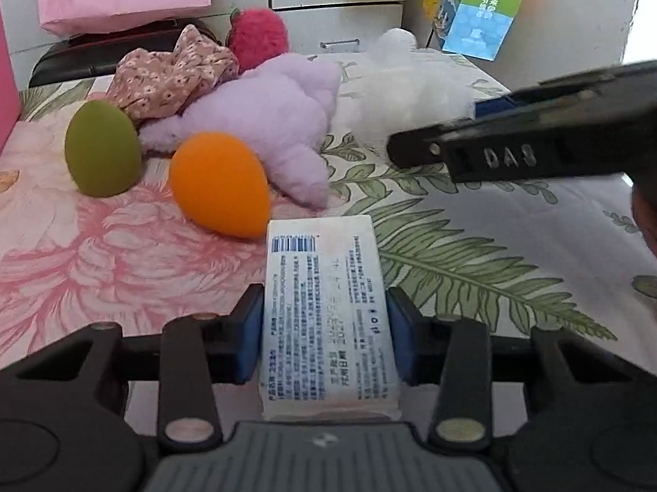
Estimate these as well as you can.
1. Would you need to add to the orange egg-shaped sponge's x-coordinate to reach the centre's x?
yes
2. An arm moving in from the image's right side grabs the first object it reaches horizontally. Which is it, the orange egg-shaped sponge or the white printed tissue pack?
the white printed tissue pack
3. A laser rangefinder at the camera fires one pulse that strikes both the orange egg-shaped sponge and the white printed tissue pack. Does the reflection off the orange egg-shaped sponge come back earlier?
no
